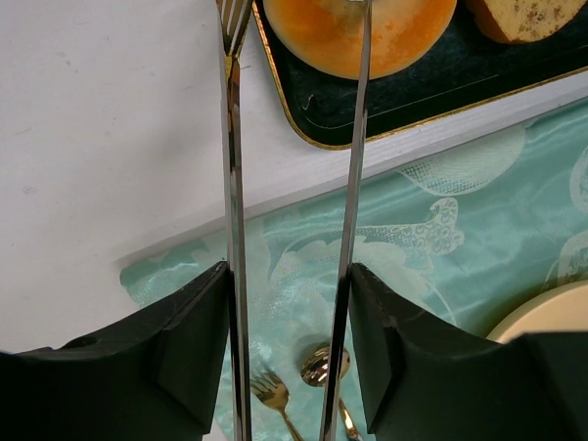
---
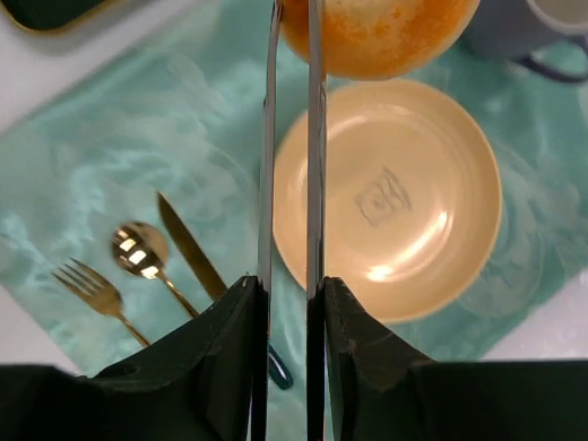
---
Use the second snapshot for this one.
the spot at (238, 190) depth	14.5 inches
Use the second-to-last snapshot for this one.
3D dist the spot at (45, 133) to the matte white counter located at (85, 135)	0.9 inches
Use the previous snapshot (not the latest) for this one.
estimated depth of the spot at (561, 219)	10.7 inches
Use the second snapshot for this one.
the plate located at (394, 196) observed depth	15.1 inches
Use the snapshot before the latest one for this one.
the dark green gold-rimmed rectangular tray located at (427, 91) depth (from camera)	9.3 inches
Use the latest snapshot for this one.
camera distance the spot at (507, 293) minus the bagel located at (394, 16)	8.4 inches
